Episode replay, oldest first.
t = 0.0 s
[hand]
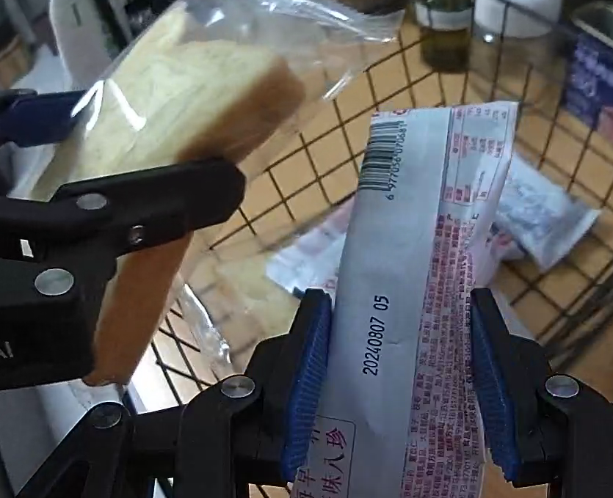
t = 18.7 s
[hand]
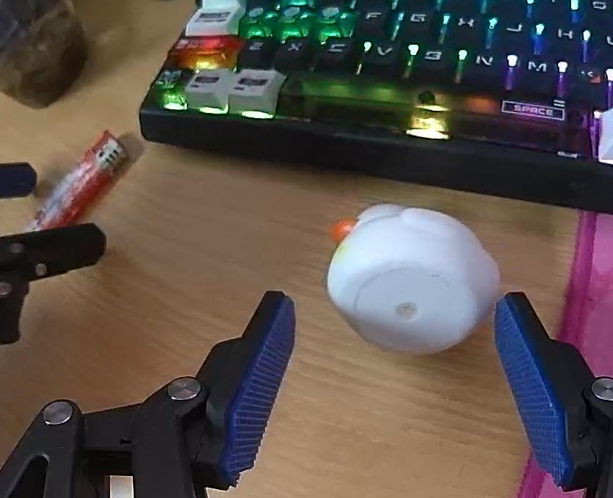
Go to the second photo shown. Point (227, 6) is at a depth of 194 millimetres.
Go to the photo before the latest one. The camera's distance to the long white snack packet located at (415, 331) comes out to 110 millimetres.
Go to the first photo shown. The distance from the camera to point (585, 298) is 234 millimetres.
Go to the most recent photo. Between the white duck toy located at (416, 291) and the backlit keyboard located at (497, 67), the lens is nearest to the white duck toy.
